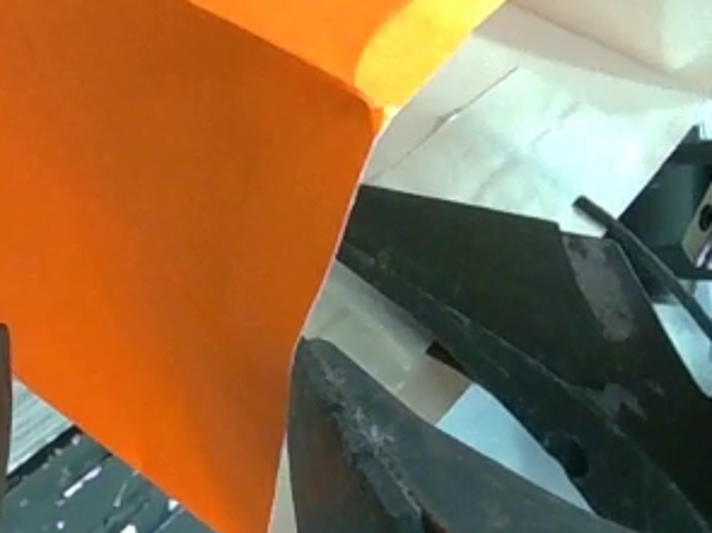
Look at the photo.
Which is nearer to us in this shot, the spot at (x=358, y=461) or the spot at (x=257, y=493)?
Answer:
spot at (x=358, y=461)
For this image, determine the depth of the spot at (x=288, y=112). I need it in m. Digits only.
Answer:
0.115
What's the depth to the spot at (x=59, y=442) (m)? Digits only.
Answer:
0.417
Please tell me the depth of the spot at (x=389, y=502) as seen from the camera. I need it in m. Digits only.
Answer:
0.086
